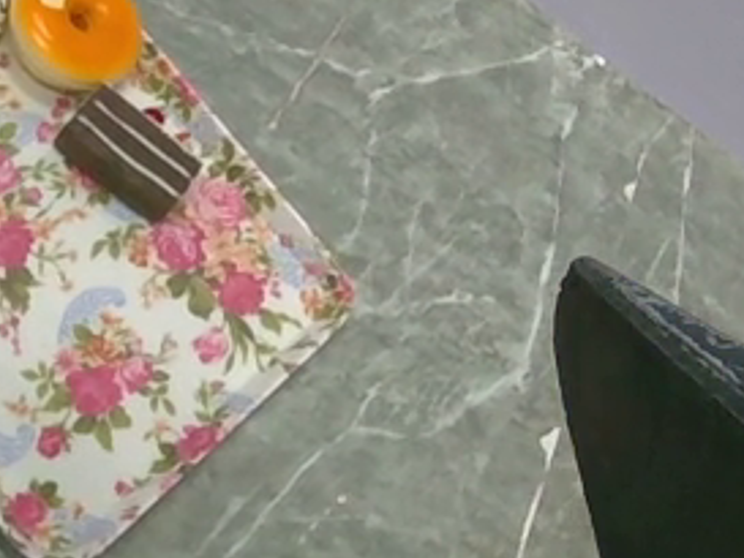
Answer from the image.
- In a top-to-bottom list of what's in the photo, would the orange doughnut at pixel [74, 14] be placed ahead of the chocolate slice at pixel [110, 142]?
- Yes
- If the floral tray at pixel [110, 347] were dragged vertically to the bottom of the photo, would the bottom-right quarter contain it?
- No
